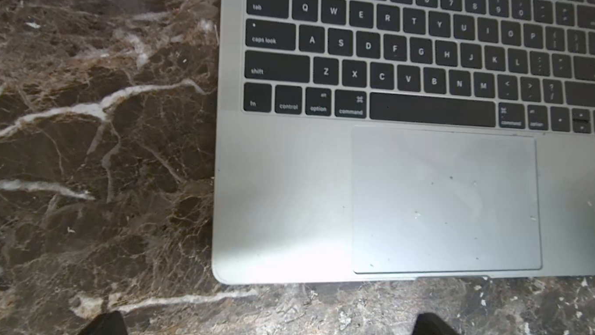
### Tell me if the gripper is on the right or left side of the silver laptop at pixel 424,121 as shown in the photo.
Left.

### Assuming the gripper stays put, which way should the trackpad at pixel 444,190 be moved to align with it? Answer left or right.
Left.

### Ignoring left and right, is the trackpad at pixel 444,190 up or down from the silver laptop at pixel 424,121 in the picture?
Down.

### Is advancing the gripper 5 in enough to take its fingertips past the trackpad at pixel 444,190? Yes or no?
Yes.

